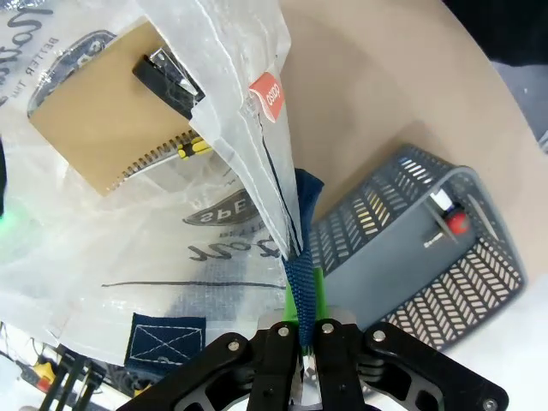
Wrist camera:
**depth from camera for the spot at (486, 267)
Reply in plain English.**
The distance from the camera to the spot at (486, 267) is 359 mm.

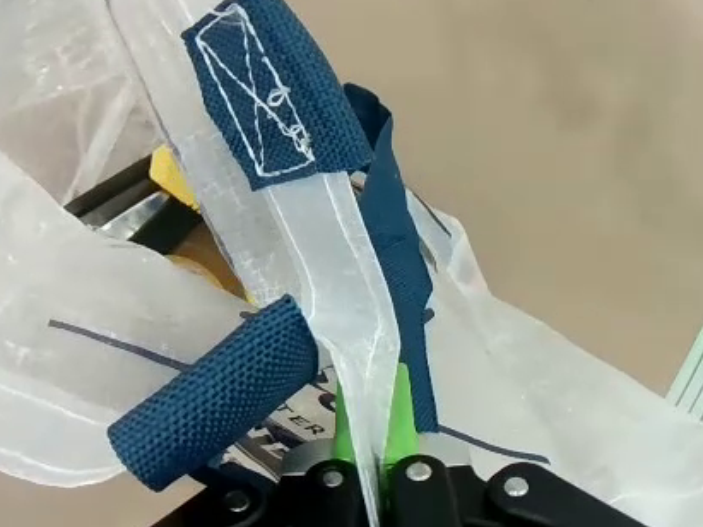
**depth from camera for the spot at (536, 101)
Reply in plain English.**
The distance from the camera to the spot at (536, 101) is 453 mm.

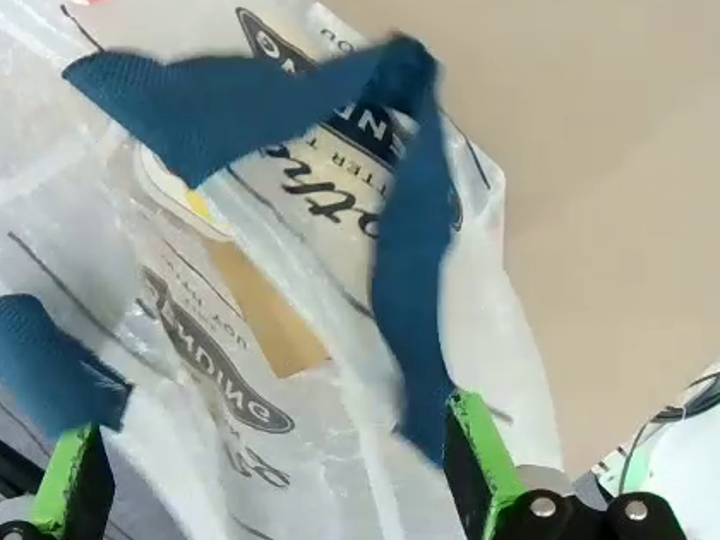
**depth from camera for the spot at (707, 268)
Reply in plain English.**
The distance from the camera to the spot at (707, 268) is 464 mm.

